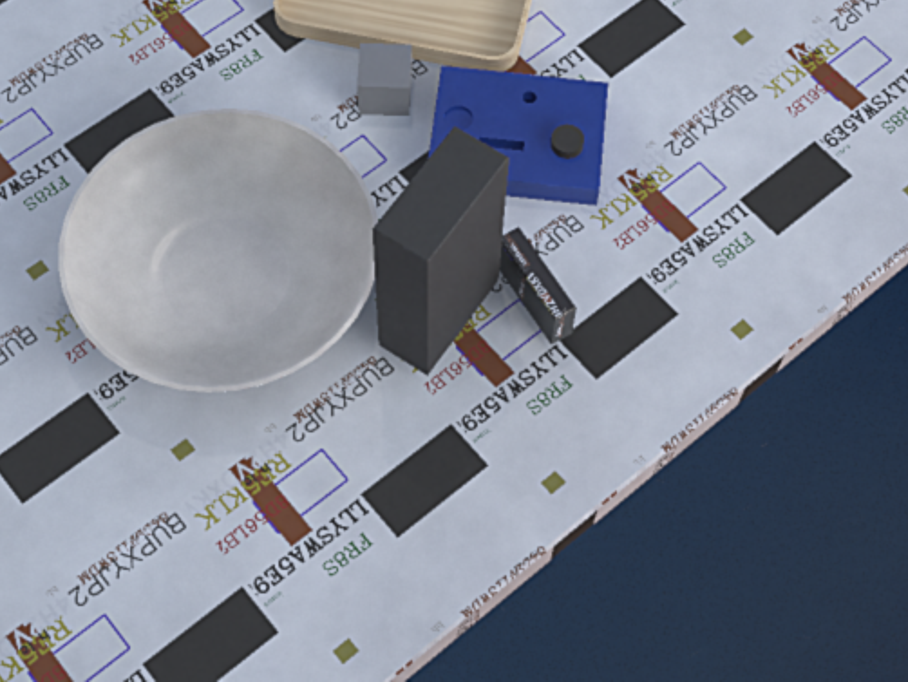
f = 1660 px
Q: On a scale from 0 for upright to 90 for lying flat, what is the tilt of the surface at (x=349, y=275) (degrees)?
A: 45
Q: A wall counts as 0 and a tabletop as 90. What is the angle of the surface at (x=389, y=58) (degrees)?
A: 90
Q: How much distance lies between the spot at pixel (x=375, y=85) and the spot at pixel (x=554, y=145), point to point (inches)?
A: 5
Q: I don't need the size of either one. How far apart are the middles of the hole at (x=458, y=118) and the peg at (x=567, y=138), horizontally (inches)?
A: 3
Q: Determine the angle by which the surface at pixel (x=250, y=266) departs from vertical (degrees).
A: 90
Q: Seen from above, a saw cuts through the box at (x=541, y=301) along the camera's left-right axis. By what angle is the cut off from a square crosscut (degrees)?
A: 33
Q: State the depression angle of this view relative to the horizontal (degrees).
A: 65
